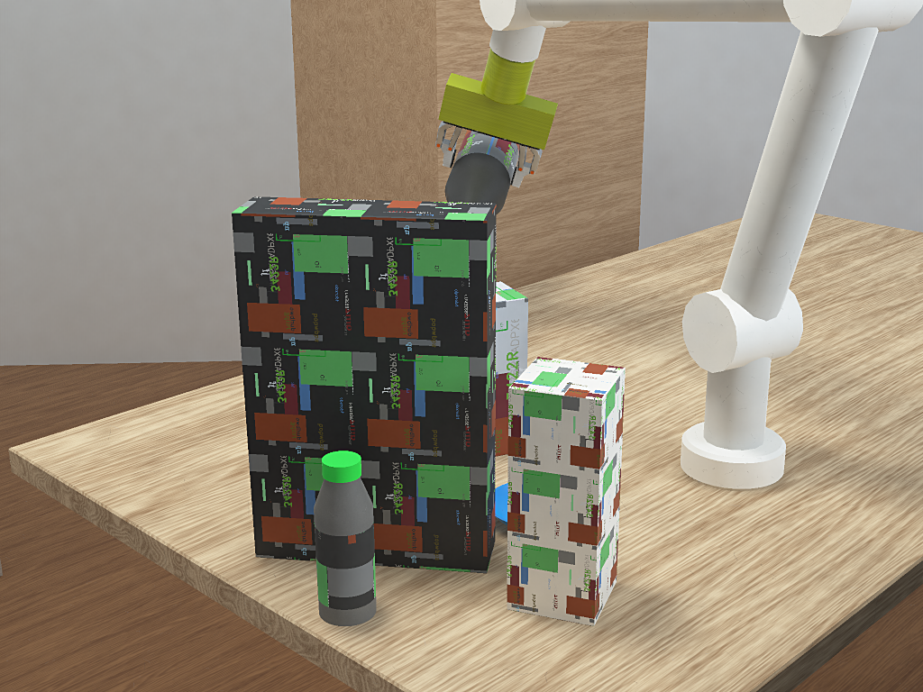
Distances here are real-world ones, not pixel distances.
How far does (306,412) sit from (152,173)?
2.977 metres

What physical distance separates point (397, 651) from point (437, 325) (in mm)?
253

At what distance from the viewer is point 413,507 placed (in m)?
1.039

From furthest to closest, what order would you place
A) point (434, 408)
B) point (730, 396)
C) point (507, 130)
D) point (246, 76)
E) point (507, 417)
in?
point (246, 76)
point (507, 130)
point (507, 417)
point (730, 396)
point (434, 408)

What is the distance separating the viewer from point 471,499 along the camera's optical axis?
3.372 feet

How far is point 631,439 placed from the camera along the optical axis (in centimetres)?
131.1

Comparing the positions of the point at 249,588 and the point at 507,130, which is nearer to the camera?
the point at 249,588

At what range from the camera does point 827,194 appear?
3.934 metres

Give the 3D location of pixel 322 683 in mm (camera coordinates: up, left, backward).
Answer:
(-643, 265, -2363)

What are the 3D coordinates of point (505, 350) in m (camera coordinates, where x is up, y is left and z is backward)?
(-0.005, -0.044, -1.237)

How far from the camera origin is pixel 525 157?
1.516 meters

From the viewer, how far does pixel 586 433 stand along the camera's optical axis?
920mm

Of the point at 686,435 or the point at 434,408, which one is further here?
the point at 686,435

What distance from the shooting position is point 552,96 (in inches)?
91.83

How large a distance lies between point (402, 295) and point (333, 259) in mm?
61

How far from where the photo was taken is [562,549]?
37.77 inches

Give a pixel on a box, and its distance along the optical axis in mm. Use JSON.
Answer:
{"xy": [371, 370], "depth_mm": 1002}

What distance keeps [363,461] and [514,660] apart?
8.31 inches
